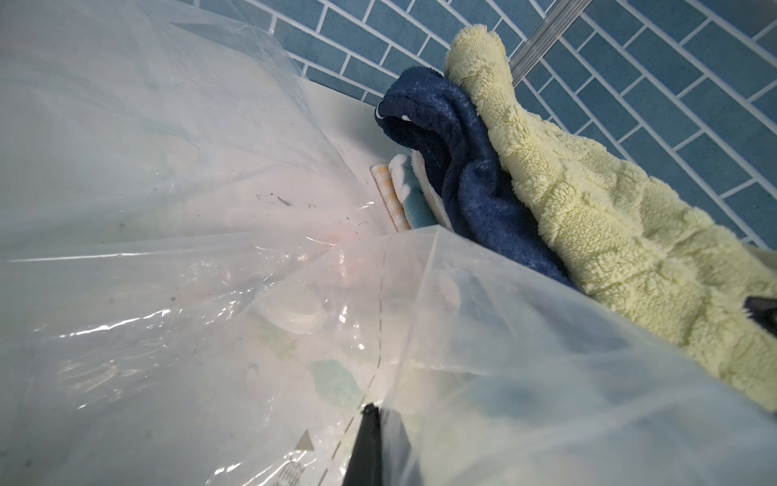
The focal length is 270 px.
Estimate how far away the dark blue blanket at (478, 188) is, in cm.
25.4
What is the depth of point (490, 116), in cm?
23.7
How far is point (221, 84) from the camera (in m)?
0.308
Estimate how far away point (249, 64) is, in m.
0.352
